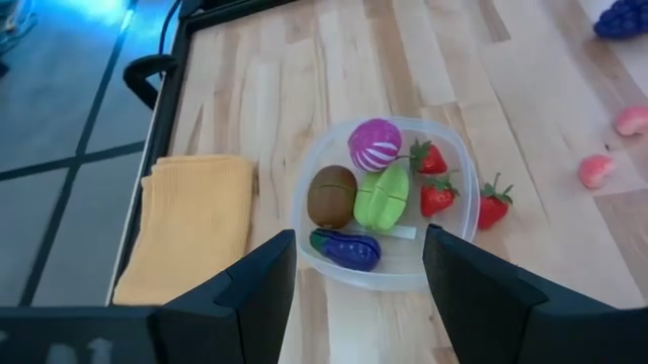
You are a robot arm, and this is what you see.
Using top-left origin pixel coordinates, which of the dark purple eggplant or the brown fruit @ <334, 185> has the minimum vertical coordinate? the brown fruit
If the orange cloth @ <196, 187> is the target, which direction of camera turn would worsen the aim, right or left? right
